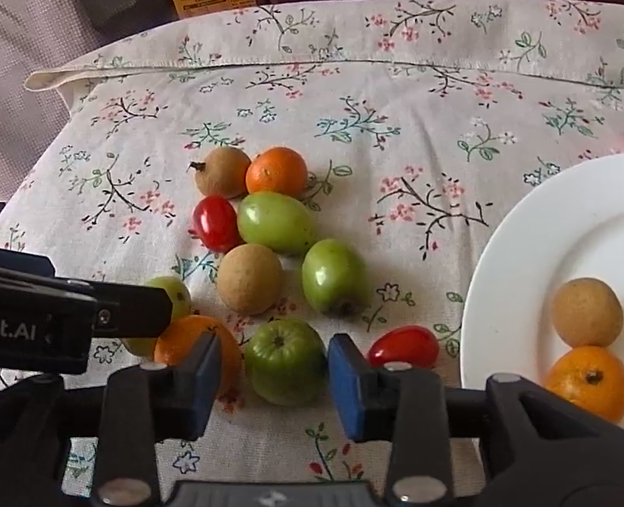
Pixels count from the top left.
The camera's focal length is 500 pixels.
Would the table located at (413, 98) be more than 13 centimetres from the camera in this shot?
yes
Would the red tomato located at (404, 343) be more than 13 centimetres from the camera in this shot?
yes
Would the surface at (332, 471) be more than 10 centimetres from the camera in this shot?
yes
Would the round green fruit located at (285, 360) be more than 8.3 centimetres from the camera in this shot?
yes
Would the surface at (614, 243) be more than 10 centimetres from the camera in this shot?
yes
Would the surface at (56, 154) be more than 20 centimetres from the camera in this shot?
yes
